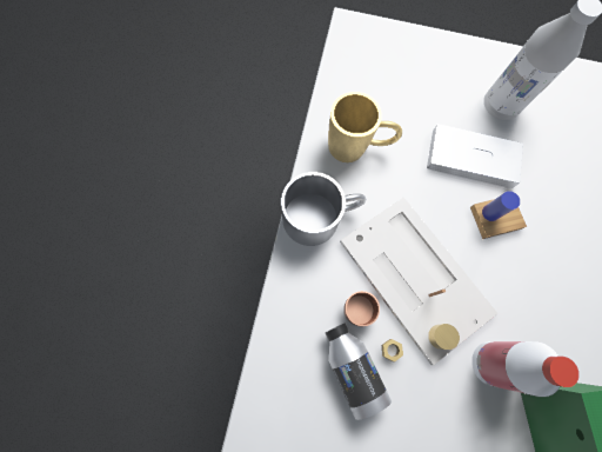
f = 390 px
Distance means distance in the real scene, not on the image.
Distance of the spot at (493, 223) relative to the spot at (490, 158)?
Approximately 4.1 inches.
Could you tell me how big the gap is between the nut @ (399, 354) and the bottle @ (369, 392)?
Approximately 0.8 inches.
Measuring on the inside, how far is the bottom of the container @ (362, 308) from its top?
Approximately 1.1 inches.
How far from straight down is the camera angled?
Approximately 16°.
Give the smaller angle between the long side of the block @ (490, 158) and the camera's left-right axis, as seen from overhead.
Approximately 13°.
